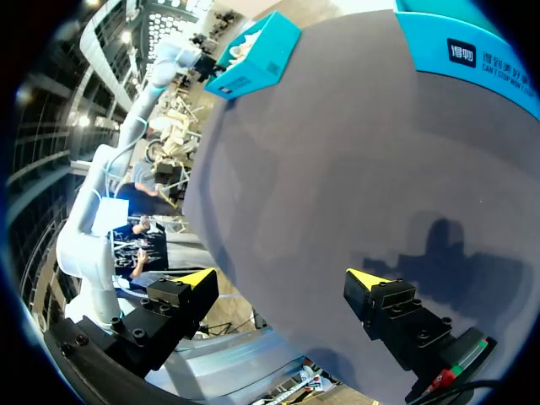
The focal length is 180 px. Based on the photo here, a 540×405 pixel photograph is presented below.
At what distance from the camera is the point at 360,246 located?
0.264 m

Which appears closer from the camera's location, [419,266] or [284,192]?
[419,266]

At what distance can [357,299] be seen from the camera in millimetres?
86

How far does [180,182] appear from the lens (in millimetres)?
2502

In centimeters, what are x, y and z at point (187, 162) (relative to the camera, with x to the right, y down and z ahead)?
(-171.1, -82.1, 283.4)

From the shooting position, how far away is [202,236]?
690 millimetres

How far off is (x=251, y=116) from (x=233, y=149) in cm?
13.1

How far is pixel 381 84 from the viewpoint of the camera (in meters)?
0.245

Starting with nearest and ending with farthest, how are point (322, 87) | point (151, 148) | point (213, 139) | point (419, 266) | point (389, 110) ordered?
point (419, 266) → point (389, 110) → point (322, 87) → point (213, 139) → point (151, 148)

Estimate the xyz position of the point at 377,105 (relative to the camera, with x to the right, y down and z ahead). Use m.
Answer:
(0.178, -0.189, 0.255)

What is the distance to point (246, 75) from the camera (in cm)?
44.8

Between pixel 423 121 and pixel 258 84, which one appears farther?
pixel 258 84

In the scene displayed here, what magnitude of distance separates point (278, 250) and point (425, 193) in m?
0.313

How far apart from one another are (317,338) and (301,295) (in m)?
0.104

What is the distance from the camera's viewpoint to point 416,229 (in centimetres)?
20.4

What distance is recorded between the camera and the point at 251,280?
1.442ft

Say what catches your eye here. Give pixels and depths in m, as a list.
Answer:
- distant shoebox (253,56): 0.370 m

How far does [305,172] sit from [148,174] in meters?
3.269
